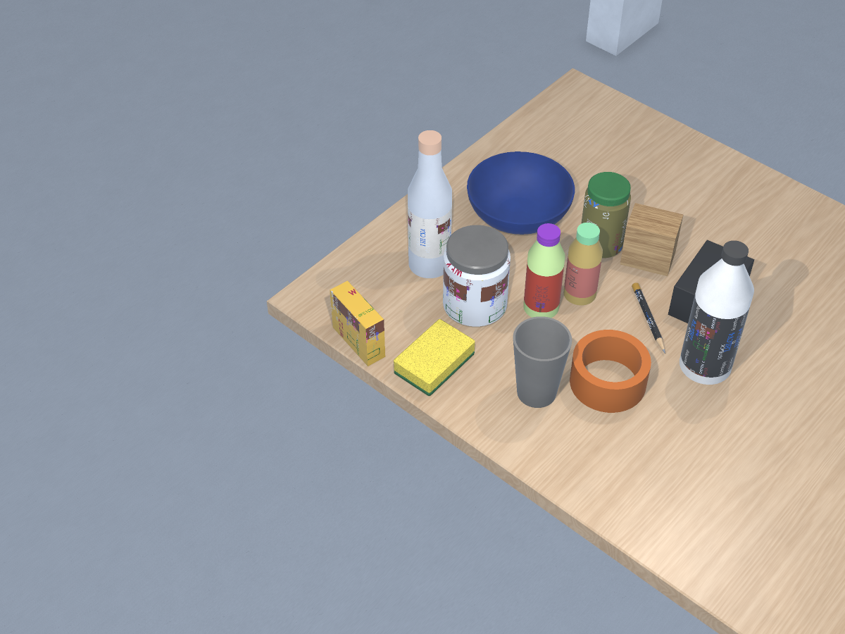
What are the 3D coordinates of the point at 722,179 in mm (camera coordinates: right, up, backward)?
(456, 210, -1872)

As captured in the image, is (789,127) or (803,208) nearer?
(803,208)

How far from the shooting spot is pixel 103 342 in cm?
268.1

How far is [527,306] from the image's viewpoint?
5.504 ft

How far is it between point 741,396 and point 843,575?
0.893 feet

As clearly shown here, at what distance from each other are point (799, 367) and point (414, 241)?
1.776 ft

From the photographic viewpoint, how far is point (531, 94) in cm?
325.4

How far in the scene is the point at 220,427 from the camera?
8.293 feet

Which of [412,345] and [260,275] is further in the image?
[260,275]

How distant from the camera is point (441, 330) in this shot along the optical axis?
163.3 cm

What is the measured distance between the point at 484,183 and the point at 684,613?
93.1 cm

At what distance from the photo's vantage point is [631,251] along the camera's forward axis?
1727 millimetres

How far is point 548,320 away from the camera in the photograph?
5.058ft

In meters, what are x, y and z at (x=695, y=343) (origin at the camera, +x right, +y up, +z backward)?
(0.347, -0.034, -1.566)

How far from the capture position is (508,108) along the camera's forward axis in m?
3.213

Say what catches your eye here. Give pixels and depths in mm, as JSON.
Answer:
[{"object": "bottle", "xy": [717, 317], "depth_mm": 1511}, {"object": "sponge", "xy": [434, 357], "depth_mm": 1602}]

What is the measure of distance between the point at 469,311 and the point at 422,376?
123mm

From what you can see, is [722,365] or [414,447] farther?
[414,447]
